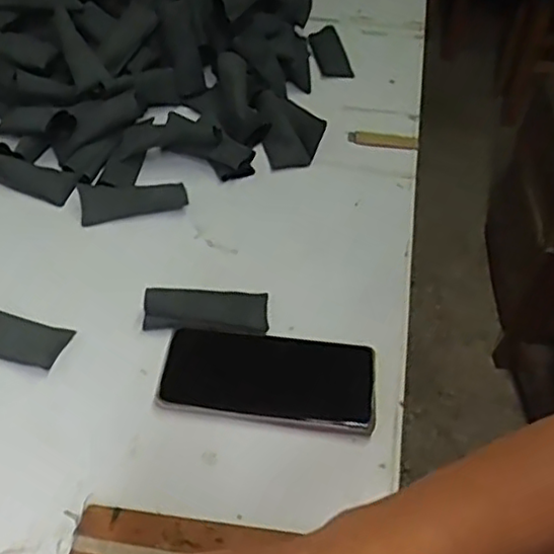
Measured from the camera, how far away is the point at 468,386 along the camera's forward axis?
4.711ft

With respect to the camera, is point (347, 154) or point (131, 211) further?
point (347, 154)

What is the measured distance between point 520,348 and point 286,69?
2.926 ft

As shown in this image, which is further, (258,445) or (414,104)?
(414,104)

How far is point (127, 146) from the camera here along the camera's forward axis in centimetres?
69.9

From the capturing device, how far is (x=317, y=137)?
720 millimetres

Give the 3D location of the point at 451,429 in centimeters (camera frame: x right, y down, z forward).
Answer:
(34.5, 30.4, 138.4)

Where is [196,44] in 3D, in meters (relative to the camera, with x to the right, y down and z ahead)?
(-0.091, -0.264, 0.751)

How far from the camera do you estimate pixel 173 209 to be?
653mm

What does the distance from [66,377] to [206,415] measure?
0.380 feet

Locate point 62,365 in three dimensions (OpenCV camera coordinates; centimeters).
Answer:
(-16.9, 6.9, 52.5)

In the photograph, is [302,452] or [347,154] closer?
[302,452]

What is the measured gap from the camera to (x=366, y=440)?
1.622 feet

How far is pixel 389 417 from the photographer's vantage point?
20.05 inches

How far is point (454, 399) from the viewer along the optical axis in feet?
4.627

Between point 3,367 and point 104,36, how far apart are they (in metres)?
0.423

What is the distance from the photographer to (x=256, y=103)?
0.767 m

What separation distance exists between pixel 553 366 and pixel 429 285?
301mm

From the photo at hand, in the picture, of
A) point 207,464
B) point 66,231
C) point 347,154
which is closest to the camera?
point 207,464

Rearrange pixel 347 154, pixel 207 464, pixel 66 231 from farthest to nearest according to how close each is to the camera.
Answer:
1. pixel 347 154
2. pixel 66 231
3. pixel 207 464

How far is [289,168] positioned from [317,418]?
1.001ft

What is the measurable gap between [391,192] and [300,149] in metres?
0.106

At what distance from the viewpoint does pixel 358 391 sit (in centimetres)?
51.4
